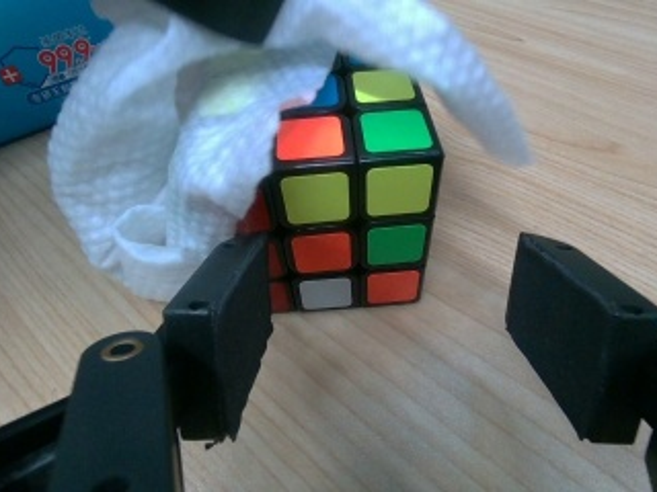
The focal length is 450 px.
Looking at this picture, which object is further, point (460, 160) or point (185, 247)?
point (460, 160)

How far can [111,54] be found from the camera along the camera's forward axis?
106 mm

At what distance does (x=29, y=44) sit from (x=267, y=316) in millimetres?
168

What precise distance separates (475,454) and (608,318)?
2.24 inches

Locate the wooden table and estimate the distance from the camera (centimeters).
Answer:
[631,124], 18.3 centimeters

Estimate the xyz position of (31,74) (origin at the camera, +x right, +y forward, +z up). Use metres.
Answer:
(-0.122, 0.187, 0.071)

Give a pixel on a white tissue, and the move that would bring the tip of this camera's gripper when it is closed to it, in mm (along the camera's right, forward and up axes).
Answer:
[128,175], offset (-67, 11, 26)

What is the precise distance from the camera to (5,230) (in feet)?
0.55

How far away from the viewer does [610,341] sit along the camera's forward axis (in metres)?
0.07

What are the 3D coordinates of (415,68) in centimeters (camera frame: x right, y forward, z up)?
(2.0, 9.9, 4.0)

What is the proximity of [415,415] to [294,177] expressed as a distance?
7.0 cm

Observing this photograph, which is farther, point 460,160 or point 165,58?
point 460,160

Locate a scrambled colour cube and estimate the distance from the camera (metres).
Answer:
(354, 206), 0.089 metres

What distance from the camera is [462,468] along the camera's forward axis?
0.10 metres

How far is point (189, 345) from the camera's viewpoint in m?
0.07

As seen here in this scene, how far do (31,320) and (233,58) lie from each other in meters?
0.10

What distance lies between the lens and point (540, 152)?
0.17 metres

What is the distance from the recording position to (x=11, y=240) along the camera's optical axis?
6.46 inches

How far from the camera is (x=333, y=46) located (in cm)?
10.5

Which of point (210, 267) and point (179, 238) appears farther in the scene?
point (179, 238)
